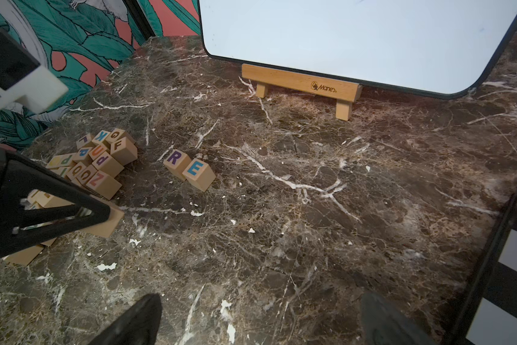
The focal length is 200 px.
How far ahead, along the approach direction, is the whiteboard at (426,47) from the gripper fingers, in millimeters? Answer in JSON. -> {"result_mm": 198}
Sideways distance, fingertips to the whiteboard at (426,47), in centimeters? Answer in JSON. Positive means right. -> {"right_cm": 18.0}
